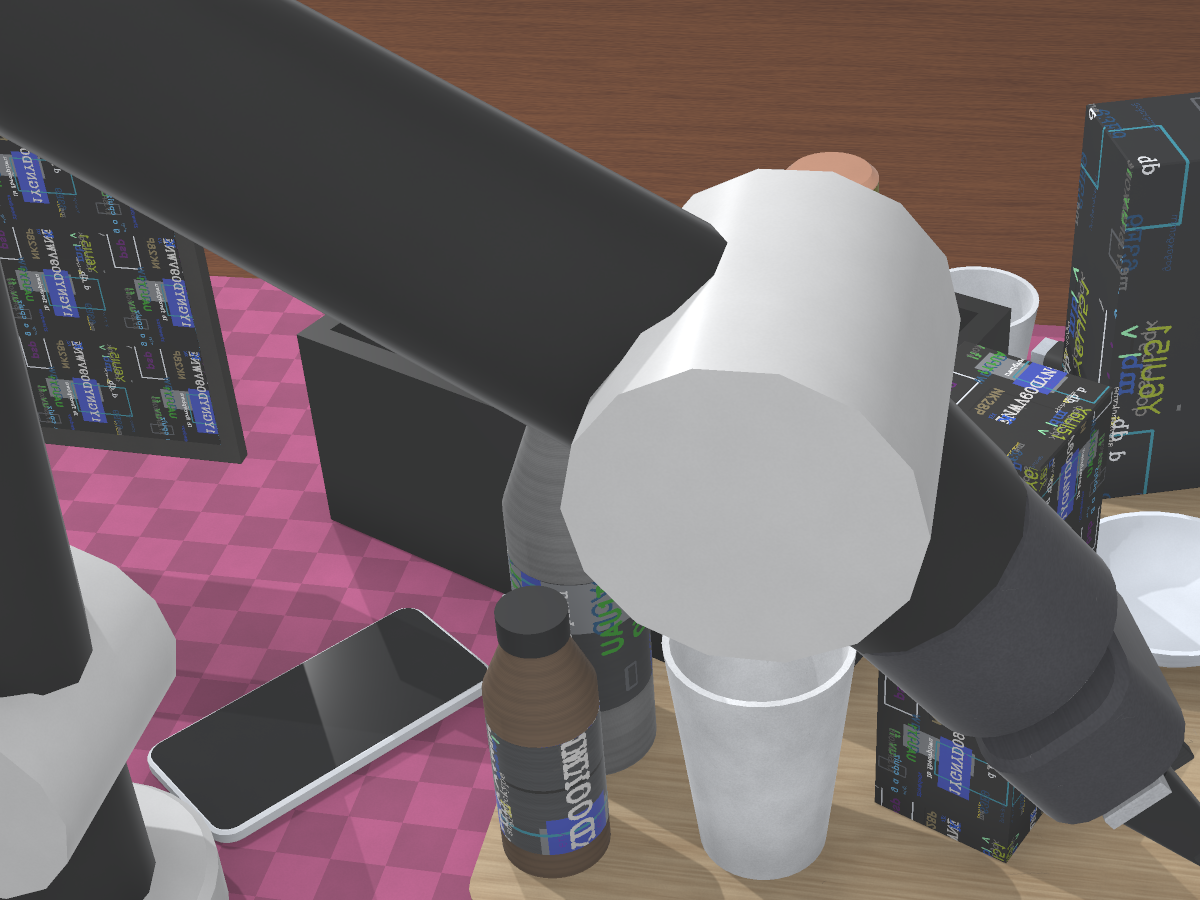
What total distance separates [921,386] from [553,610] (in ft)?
1.016

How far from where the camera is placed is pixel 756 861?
0.814 meters

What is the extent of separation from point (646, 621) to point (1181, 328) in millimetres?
537

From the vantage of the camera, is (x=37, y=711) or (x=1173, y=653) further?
(x=1173, y=653)

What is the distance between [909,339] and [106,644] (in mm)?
374

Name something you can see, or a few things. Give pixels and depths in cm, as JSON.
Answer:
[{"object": "phone", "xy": [317, 723], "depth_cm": 90.8}, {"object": "bottle", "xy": [545, 738], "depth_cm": 78.1}]

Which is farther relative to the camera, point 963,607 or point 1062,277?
point 1062,277

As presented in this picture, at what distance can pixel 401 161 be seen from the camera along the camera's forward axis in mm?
496

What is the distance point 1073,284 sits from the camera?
1012 millimetres

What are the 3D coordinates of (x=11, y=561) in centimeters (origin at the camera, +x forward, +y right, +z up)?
(66.6, -20.5, -3.9)

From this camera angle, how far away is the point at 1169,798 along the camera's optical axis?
0.580 metres

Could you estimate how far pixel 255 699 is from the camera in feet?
3.031

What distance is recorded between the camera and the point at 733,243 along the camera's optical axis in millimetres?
507

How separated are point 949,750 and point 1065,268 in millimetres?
1771

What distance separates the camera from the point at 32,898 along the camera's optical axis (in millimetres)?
754

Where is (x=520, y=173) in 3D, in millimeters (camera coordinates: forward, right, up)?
(500, -21, 72)

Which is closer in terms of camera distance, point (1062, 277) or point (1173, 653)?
point (1173, 653)

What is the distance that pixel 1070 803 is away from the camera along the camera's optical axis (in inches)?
22.20
